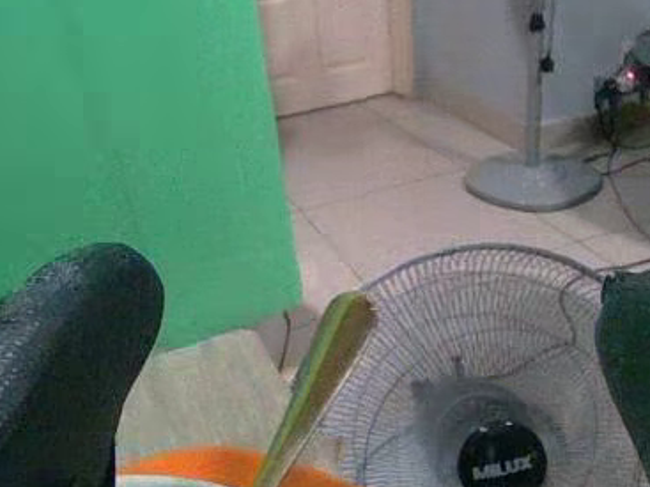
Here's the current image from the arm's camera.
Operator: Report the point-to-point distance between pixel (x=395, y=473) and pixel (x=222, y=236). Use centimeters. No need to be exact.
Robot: 52
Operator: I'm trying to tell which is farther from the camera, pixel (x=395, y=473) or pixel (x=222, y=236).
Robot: pixel (x=395, y=473)
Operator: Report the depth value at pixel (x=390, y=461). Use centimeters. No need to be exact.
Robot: 82
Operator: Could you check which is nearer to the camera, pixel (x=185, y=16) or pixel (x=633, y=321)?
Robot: pixel (x=633, y=321)
